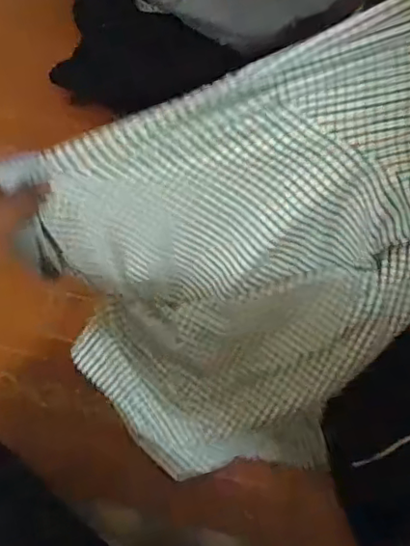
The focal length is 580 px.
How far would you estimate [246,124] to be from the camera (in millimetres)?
455

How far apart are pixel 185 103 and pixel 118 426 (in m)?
0.414

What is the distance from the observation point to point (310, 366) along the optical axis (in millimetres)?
570

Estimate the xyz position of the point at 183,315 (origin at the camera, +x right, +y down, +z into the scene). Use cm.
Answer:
(-2.1, 4.1, 57.1)

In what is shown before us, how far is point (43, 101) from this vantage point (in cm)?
84.7

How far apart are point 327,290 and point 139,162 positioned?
8.22 inches

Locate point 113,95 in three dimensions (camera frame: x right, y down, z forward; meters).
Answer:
(-0.140, -0.271, 0.861)

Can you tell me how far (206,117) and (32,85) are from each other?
1.666 ft

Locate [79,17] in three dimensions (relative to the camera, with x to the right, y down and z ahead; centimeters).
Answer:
(-20.4, -41.5, 90.3)

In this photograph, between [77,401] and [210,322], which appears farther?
[77,401]

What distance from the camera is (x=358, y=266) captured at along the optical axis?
0.526 meters

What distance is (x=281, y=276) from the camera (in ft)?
1.792

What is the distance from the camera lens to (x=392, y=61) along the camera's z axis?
1.388 ft

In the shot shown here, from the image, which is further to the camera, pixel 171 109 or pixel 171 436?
pixel 171 436

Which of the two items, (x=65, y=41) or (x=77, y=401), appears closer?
(x=77, y=401)

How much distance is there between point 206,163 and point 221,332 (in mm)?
176

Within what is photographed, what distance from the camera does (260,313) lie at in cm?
56.2

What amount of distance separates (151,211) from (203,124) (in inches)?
3.93

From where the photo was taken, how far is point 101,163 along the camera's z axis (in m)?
0.483

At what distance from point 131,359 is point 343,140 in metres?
0.320

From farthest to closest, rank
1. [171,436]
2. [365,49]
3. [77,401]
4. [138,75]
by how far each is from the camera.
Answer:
[138,75]
[77,401]
[171,436]
[365,49]

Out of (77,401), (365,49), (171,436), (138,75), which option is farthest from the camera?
(138,75)

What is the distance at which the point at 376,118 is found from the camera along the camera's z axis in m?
0.439
